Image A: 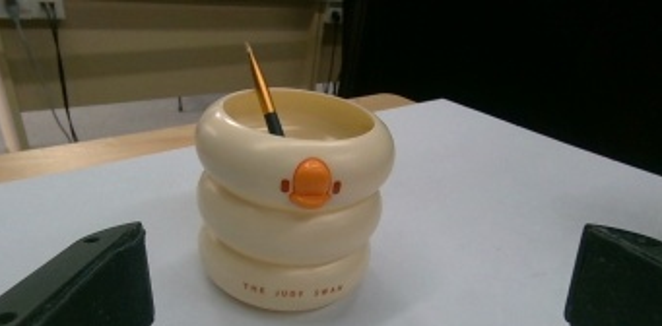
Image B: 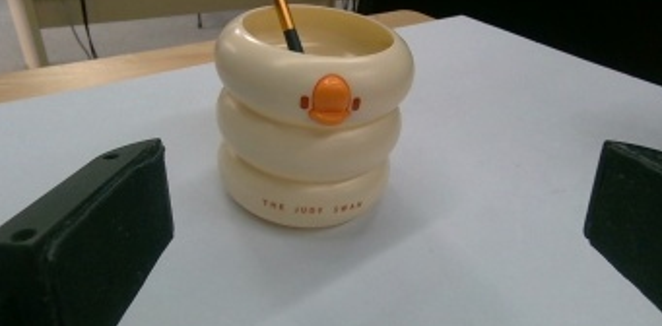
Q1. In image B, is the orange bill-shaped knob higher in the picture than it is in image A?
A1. Yes.

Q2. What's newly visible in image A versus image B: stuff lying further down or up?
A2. Up.

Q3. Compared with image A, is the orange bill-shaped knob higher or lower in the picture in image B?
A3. Higher.

